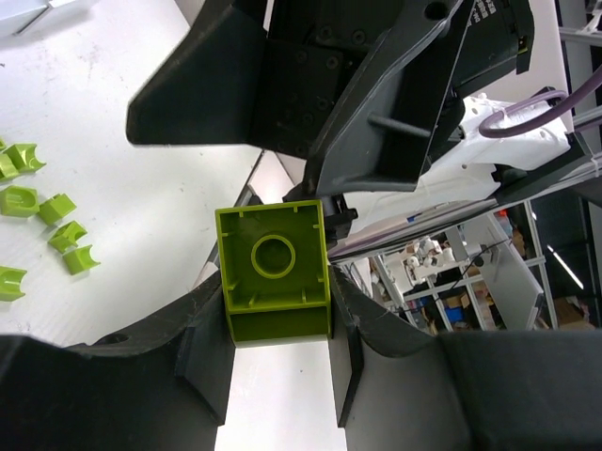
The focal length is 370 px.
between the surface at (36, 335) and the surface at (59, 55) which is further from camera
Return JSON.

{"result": "surface at (59, 55)"}

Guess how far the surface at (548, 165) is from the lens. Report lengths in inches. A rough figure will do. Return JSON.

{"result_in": 16}

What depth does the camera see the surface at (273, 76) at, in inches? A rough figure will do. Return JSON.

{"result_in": 7}

